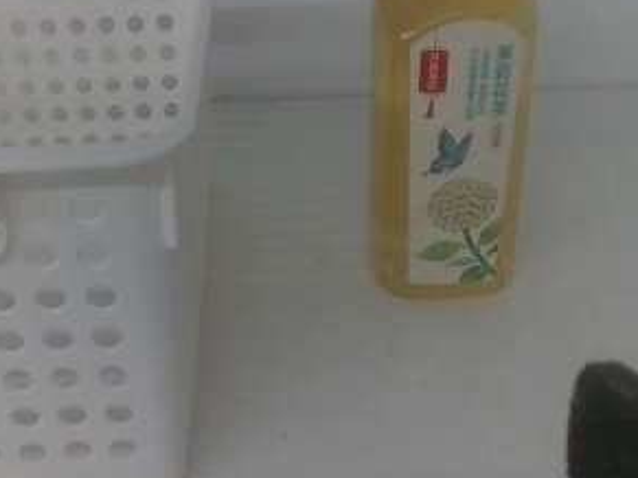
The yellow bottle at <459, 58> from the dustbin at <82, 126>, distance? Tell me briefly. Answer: About 9.2 inches, straight-line.
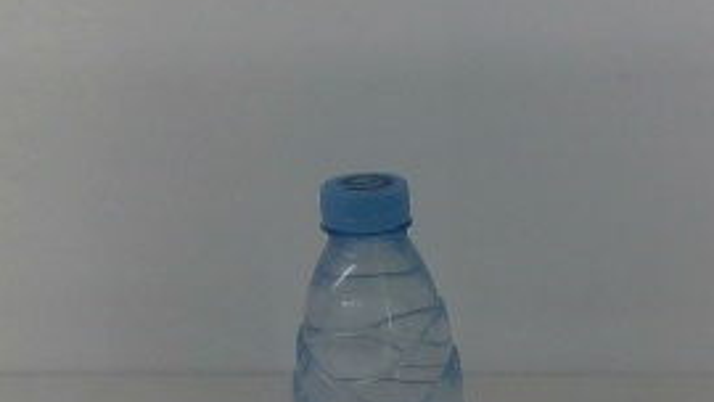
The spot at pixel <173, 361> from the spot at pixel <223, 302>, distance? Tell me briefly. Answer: About 1.9 inches, straight-line.
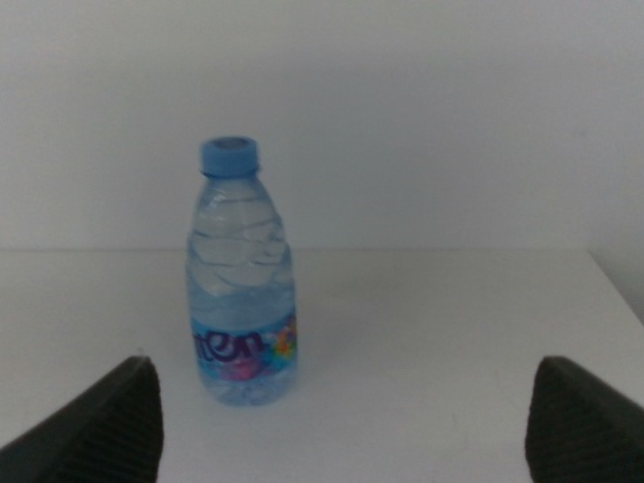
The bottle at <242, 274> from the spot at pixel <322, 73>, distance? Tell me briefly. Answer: About 9.1 inches, straight-line.
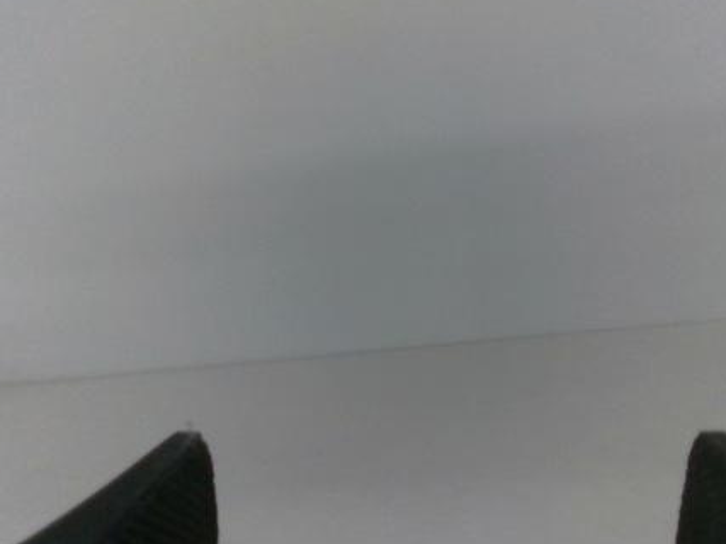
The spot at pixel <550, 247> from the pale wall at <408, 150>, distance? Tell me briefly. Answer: About 5.4 inches, straight-line.
